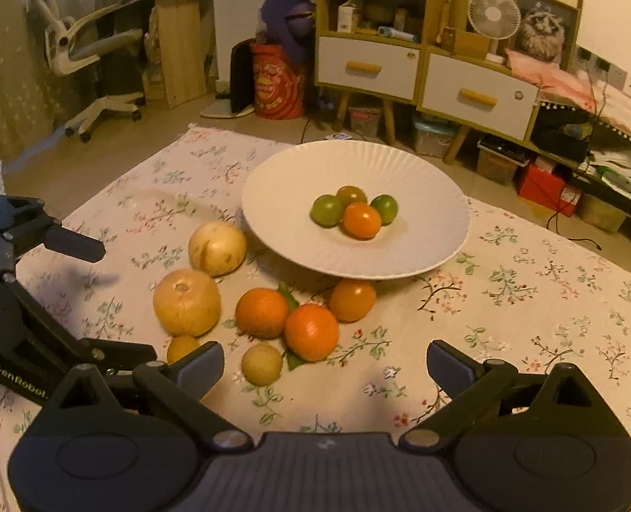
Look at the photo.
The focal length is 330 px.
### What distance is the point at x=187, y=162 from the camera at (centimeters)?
40.8 cm

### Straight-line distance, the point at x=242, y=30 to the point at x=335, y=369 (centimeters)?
173.1 cm

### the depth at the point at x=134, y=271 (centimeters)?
27.0 cm

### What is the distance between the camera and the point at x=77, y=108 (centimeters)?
146.3 cm

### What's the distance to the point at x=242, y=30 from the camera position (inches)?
53.2 in

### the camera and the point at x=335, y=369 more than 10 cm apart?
Yes

